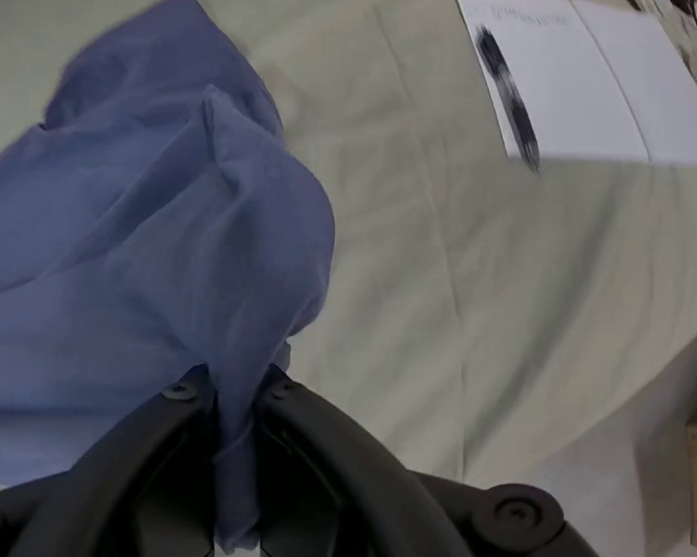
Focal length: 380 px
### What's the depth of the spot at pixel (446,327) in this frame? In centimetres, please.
About 22.0 centimetres.

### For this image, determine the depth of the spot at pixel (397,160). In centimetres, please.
I'd estimate 24.9 centimetres.

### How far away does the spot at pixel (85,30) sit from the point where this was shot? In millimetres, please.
It's 299 millimetres away.

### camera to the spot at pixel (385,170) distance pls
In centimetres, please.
It's about 24.7 centimetres away.

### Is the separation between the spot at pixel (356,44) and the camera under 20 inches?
Yes

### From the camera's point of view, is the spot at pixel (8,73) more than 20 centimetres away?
Yes

